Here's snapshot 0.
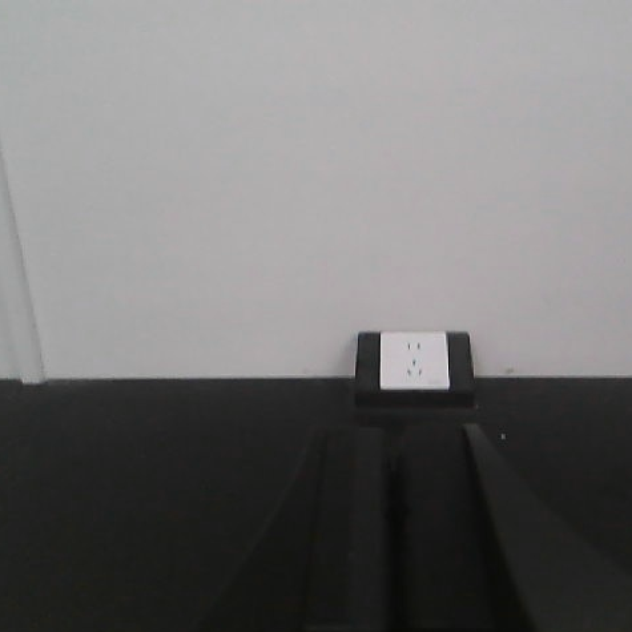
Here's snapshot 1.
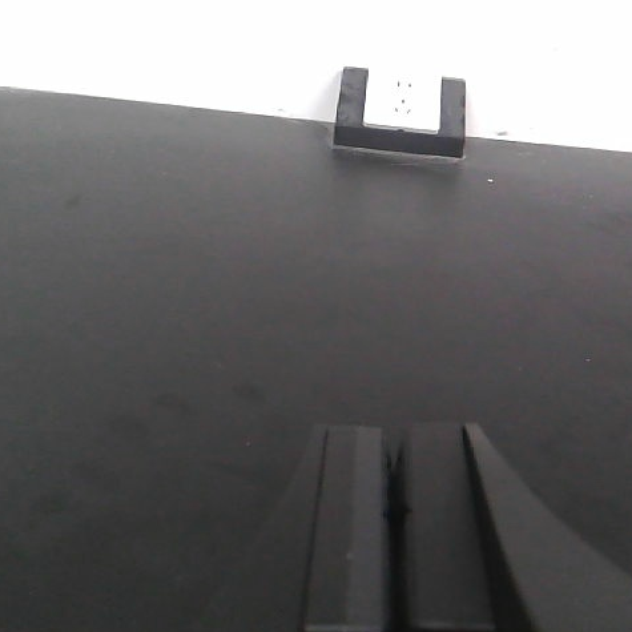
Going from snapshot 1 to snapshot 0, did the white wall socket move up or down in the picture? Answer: Down.
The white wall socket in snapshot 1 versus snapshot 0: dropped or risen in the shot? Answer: Risen.
